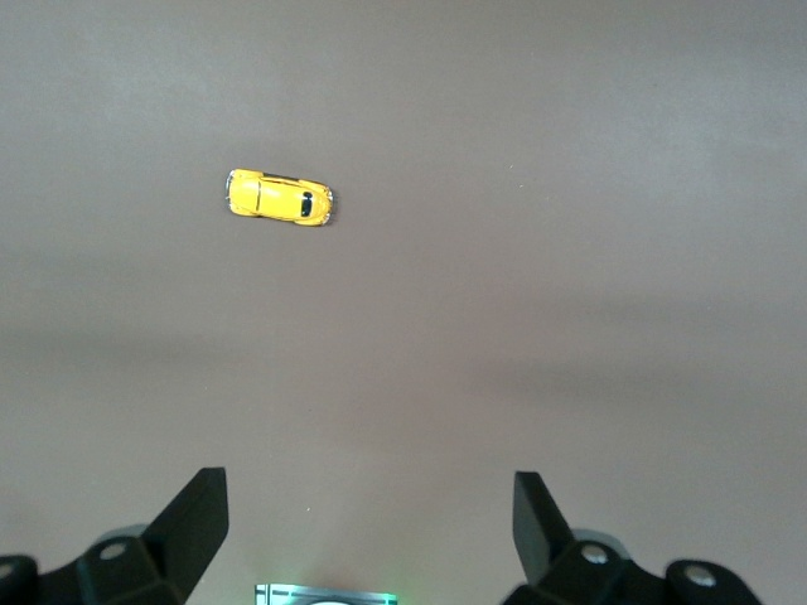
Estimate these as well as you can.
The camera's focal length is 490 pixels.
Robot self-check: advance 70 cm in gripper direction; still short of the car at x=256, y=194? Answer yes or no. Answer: no
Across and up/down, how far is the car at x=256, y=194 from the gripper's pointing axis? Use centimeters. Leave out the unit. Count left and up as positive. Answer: [14, 13]
